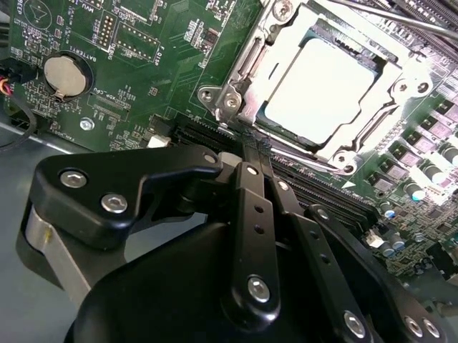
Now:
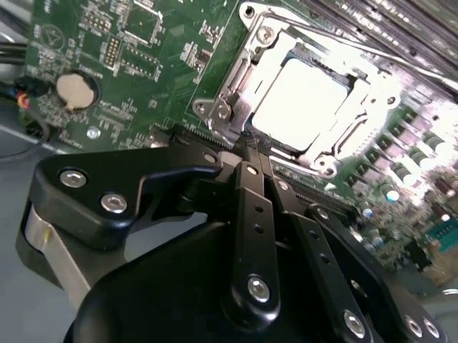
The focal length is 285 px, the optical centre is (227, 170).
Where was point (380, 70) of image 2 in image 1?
[412, 52]
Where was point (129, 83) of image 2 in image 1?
[126, 67]
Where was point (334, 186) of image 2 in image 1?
[353, 185]
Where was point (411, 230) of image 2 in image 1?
[435, 232]
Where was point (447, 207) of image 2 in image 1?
out of view
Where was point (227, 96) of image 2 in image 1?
[237, 82]
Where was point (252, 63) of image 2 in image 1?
[266, 43]
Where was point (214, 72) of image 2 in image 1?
[222, 54]
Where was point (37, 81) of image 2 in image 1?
[22, 64]
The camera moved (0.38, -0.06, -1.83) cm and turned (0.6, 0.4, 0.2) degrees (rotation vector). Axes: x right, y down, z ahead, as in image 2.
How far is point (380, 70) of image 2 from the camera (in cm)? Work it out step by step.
Same point in image 1: (412, 52)
Lens distortion: small
Corrected for the turn = (412, 52) rotated by (-0.6, -0.4, -0.2) degrees = (408, 55)
Parallax in x = 408 − 380 = 28 px
Pixels from centre = 408 − 227 = 181 px
Depth = (focal length × move right − pixels from centre × move ahead) / parallax = (285 × 0.38 − 181 × (-1.83)) / 28 = (108.3 − (-331.23)) / 28 = 439.53 / 28 = 15.7 cm
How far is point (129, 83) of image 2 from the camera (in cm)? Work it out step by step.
Same point in image 1: (126, 67)
Lens distortion: small
Corrected for the turn = (126, 67) rotated by (-0.6, -0.4, -0.2) degrees = (124, 70)
Parallax in y = 70 − 83 = -13 px
Pixels from centre = 70 − 170 = -100 px
Depth = (focal length × move down − pixels from centre × move ahead) / parallax = (285 × (-0.06) − (-100) × (-1.83)) / (-13) = (-17.1 − 183) / (-13) = -200.1 / (-13) = 15.4 cm
